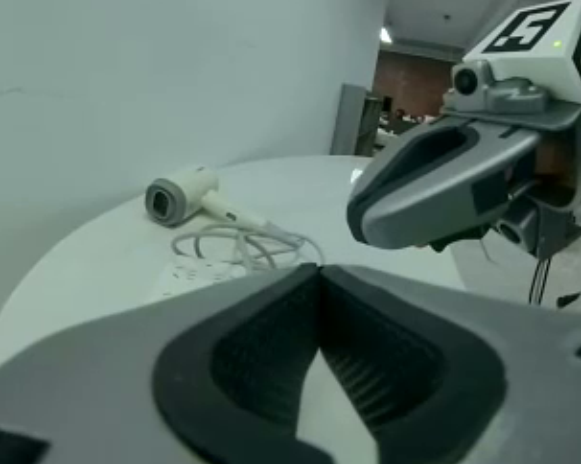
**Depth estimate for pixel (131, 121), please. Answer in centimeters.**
42.9 centimeters from the camera.

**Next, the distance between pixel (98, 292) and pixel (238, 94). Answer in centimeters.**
Estimated: 54.8 centimeters.

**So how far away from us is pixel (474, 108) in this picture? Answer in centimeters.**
That's 15.2 centimeters.

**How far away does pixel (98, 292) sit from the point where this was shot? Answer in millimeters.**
Pixel (98, 292) sits about 301 millimeters away.

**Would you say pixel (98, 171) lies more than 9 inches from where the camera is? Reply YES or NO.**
YES

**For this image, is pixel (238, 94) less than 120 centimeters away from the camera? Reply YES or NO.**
YES

